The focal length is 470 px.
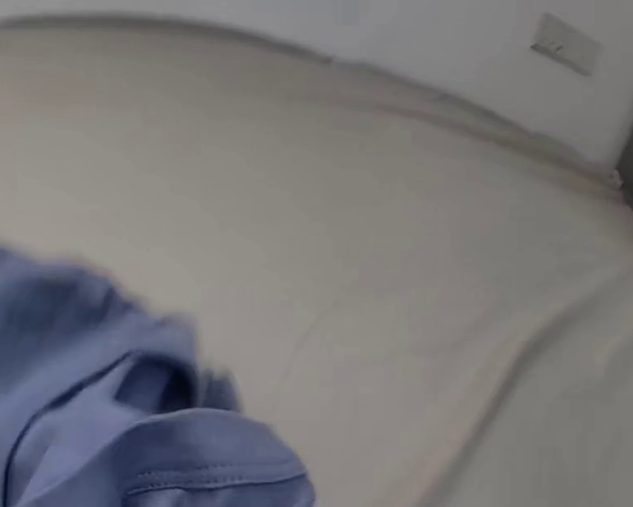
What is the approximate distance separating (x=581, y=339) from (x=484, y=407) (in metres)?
0.182

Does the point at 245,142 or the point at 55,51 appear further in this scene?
the point at 55,51

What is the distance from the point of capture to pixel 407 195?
1.713 feet

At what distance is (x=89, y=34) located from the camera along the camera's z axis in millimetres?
967

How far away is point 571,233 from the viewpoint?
624mm

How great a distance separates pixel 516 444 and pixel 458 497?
0.068 meters

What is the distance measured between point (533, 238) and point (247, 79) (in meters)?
0.503

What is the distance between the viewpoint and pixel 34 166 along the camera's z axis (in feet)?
1.305

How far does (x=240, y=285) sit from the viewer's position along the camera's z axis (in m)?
0.318

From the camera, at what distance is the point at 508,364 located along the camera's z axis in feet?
1.102

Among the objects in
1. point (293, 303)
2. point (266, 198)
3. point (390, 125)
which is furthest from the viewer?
point (390, 125)

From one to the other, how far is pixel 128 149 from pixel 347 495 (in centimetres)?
39.4

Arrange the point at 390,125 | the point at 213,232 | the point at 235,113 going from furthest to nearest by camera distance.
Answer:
the point at 390,125 > the point at 235,113 > the point at 213,232

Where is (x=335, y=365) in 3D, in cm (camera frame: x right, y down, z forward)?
(1.2, 6.6, 28.1)

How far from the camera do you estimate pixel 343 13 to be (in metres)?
1.088

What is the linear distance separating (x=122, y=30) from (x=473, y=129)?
81.3cm

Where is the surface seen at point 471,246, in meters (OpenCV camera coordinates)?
(0.156, -0.013, 0.468)

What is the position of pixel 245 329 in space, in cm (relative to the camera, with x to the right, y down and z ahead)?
(-4.4, 4.6, 28.4)

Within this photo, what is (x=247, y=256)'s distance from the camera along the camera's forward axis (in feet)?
1.140

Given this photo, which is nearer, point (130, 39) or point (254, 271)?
point (254, 271)

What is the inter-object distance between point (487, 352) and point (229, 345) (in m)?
0.193

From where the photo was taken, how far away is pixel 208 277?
0.316 meters

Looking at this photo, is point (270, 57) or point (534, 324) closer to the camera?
point (534, 324)
